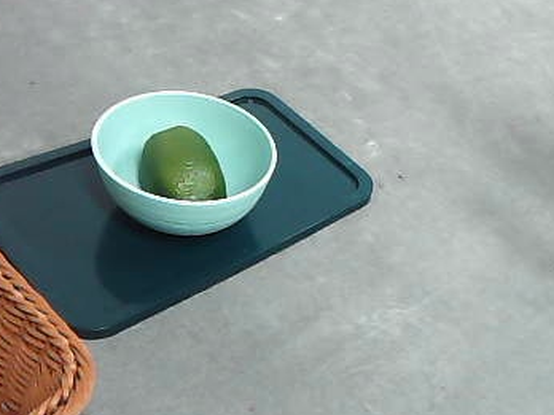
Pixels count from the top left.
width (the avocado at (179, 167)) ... 53mm
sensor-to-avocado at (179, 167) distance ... 498mm
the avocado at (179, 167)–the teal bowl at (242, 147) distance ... 57mm
